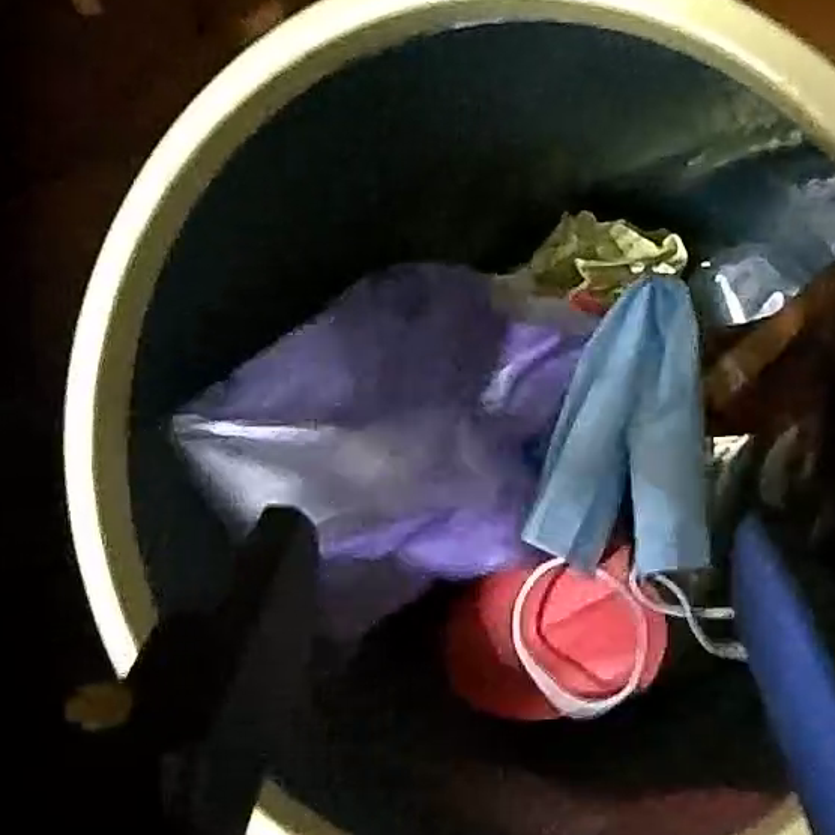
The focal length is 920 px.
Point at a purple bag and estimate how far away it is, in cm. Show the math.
Location: (400, 416)
Endpoints: (328, 307), (511, 564)
Size in pixels = √((511 − 328)² + (564 − 307)²) = 315 px
True size ≈ 9.8 cm
Distance from the camera = focal length × true size / size in pixels = 920 × 9.8 / 315 = 28.6 cm
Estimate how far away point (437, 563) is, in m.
0.278
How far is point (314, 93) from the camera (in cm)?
23.6
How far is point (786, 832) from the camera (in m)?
0.163
